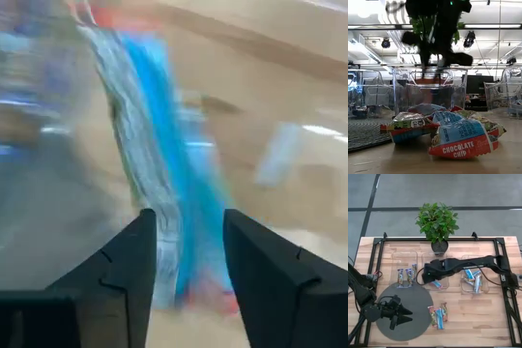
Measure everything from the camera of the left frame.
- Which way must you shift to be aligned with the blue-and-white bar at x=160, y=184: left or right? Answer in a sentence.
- With respect to the fingers, the blue-and-white bar at x=160, y=184 is located on the left.
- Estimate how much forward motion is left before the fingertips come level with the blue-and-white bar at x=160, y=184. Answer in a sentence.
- The forward offset of the blue-and-white bar at x=160, y=184 from the gripper's fingertips along the approach axis is 8.9 centimetres.
